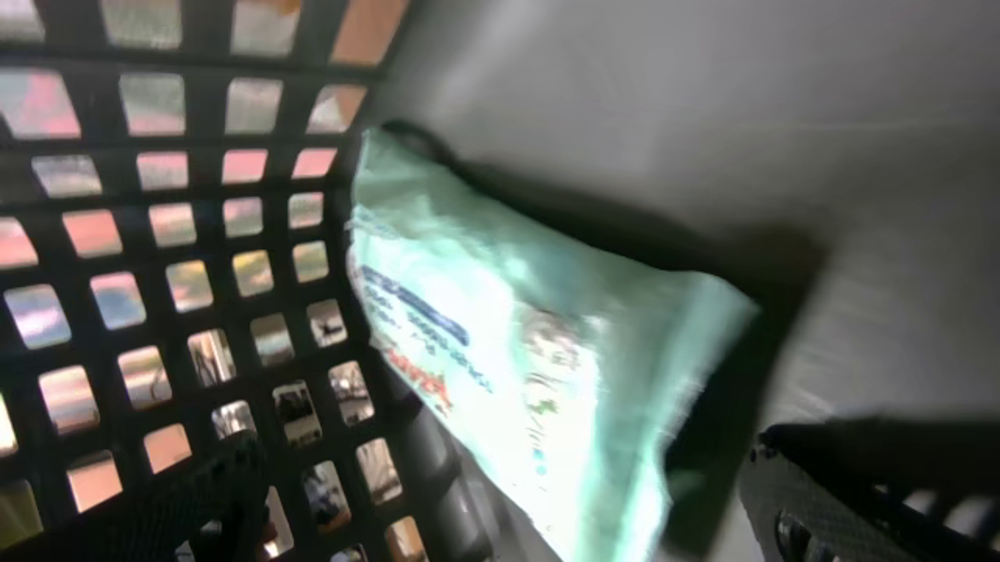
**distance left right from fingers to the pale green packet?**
right: 0.011 m

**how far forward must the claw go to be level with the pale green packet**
0.007 m

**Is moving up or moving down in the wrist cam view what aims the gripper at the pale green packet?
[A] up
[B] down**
A

